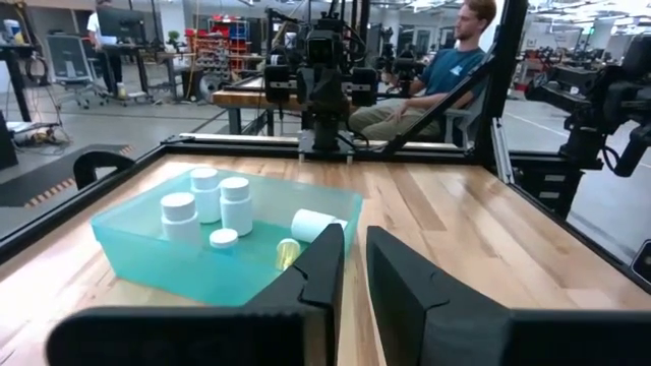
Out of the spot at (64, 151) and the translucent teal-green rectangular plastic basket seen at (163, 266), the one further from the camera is the spot at (64, 151).
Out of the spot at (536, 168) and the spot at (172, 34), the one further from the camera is the spot at (172, 34).
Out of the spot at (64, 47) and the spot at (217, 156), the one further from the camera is the spot at (64, 47).
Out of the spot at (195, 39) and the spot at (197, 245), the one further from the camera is the spot at (195, 39).
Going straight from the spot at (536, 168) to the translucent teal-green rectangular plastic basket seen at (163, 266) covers 0.79 m.
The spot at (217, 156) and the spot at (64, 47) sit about 4.78 m from each other.
